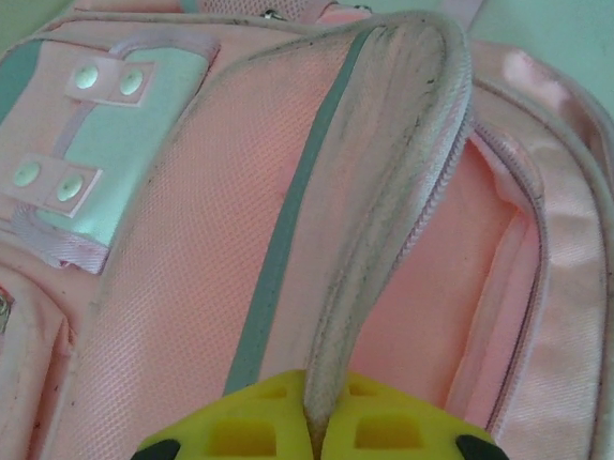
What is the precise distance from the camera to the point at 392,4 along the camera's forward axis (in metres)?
0.290

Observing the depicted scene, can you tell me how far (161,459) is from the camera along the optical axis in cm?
5.9

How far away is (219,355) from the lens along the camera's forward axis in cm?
13.8

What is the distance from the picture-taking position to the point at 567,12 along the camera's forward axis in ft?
0.870

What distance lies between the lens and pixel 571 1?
10.54 inches

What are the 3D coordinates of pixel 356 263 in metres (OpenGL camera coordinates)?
(0.010, -0.007, -0.081)

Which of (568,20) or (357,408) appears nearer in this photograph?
(357,408)

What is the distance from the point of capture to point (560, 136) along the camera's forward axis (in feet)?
0.470

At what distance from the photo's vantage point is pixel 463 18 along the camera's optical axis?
10.74 inches

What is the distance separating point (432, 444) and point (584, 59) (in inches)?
10.97

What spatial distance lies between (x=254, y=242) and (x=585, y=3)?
27.4 centimetres

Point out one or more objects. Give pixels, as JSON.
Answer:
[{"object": "student bag", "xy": [162, 281]}]

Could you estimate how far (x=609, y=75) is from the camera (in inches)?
9.73

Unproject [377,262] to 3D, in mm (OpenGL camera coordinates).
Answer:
(14, -6, -82)

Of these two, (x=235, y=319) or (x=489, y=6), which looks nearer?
(x=235, y=319)

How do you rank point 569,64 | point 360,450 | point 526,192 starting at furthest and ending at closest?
1. point 569,64
2. point 526,192
3. point 360,450

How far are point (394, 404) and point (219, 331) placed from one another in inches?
3.14

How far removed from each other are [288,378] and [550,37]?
27.9 cm
